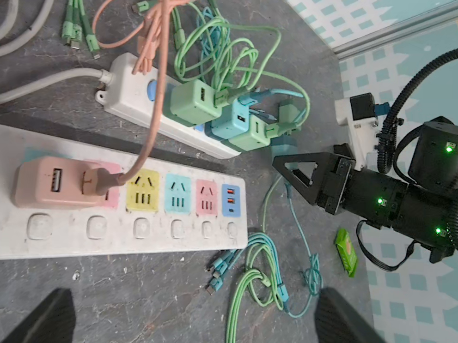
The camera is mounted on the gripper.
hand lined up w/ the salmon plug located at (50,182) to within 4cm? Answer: No.
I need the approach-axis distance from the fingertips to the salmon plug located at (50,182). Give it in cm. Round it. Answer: 8
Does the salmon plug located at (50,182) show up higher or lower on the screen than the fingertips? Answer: Higher.
